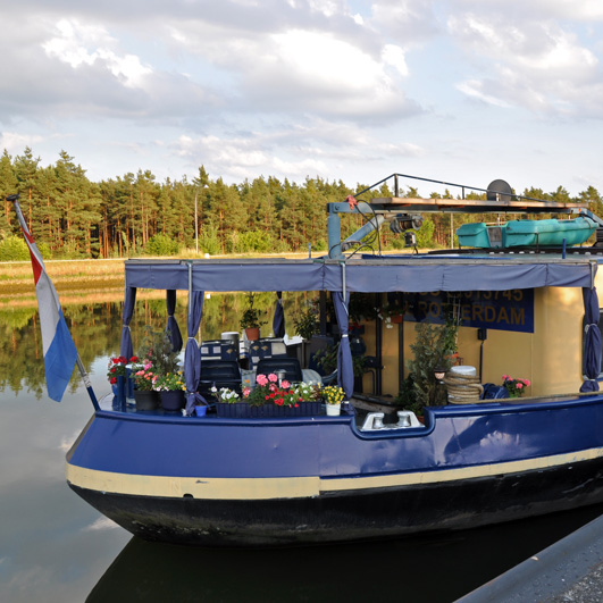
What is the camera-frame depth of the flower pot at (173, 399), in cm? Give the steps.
Edges: (160, 400), (184, 400)
True span across the line of sight ≈ 26.0 cm
Span in the image = 184 − 160 = 24 px
Focal length ≈ 660 px
Distance = focal length × true span / span in the image = 660 × 26.0 / 24 = 715.0 cm
